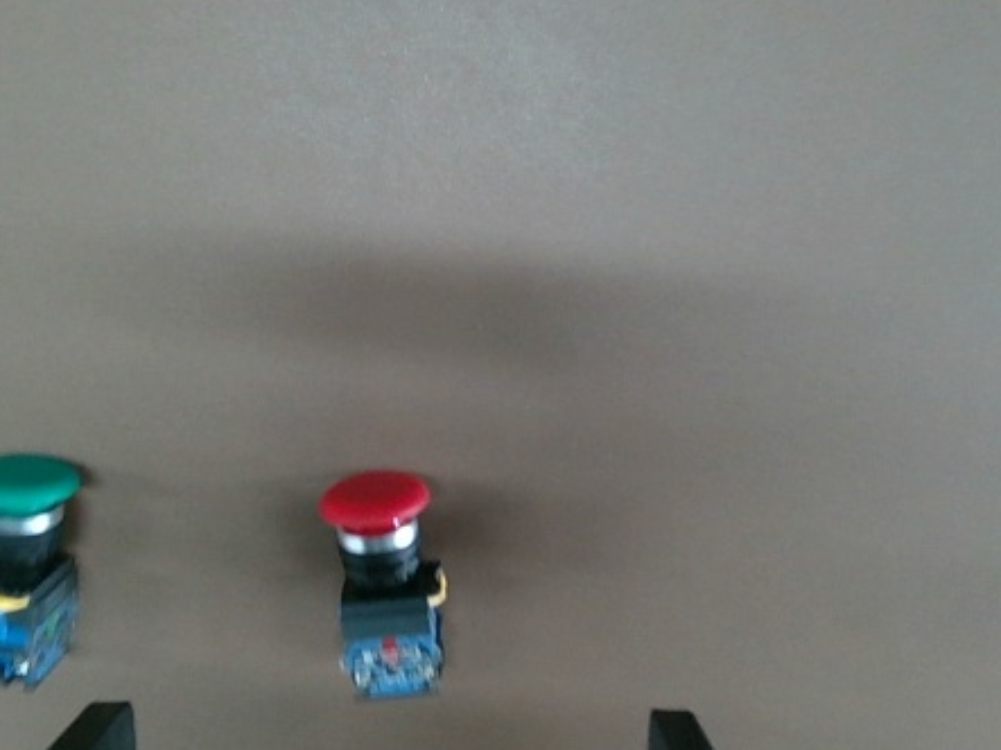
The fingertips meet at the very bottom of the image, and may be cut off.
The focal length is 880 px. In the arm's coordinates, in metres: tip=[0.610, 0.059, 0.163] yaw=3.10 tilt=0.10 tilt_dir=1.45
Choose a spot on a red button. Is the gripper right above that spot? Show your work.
Red button: at (378, 500)
Spot straight below the gripper: (425, 491)
Offset right in the picture ≈ -0.016 m
Offset up in the picture ≈ -0.002 m
Picture right, in the arm's axes = (cos(yaw), sin(yaw)) = (cos(3.10), sin(3.10)) = (-0.999, 0.042)
Picture up, in the arm's axes = (-sin(yaw), cos(yaw)) = (-0.042, -0.999)
Move = offset right × picture right + offset up × picture up = -0.016 × (-0.999, 0.042) + (-0.002) × (-0.042, -0.999) = (0.016, 0.001) m
Goal = tip + move = (0.610, 0.059) + (0.016, 0.001) = (0.626, 0.060) m
Distance to move = √(0.016² + 0.001²) = 0.016 m
Lined up (within 0.02 m)? 0.016 < 0.02, so yes
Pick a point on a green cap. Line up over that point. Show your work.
Green cap: at (16, 486)
Spot straight below the gripper: (425, 491)
Offset right in the picture ≈ -0.138 m
Offset up in the picture ≈ 0.007 m
Picture right, in the arm's axes = (cos(yaw), sin(yaw)) = (cos(3.10), sin(3.10)) = (-0.999, 0.042)
Picture up, in the arm's axes = (-sin(yaw), cos(yaw)) = (-0.042, -0.999)
Move = offset right × picture right + offset up × picture up = -0.138 × (-0.999, 0.042) + 0.007 × (-0.042, -0.999) = (0.138, -0.013) m
Goal = tip + move = (0.610, 0.059) + (0.138, -0.013) = (0.748, 0.046) m
Distance to move = √(0.138² + (-0.013)²) = 0.139 m
Lined up before the move (within 0.02 m)? 0.139 ≥ 0.02, so no
